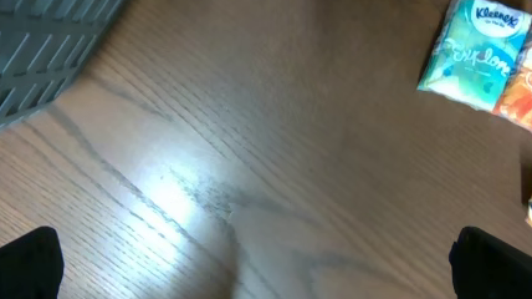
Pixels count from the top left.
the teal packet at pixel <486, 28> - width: 5.4 cm.
